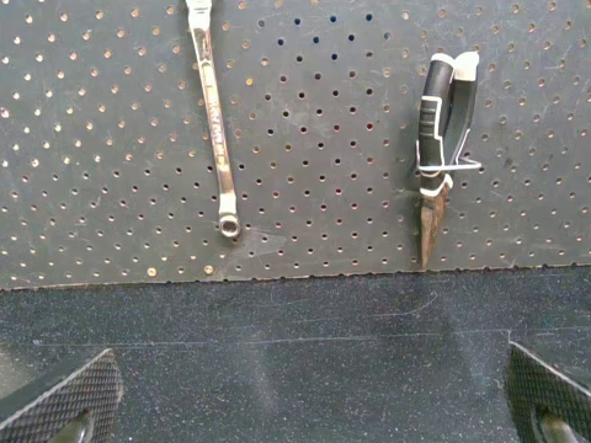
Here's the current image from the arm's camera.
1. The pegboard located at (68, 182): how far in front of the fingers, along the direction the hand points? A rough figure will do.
roughly 9 inches
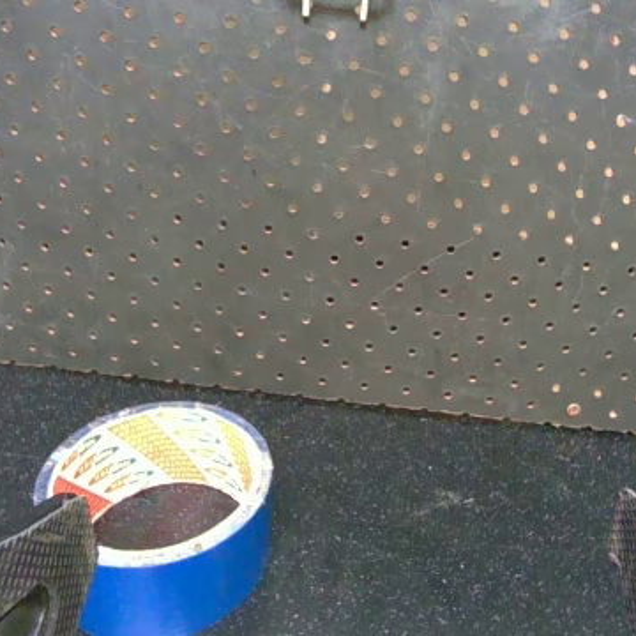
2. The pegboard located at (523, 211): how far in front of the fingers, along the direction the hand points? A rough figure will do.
roughly 9 inches
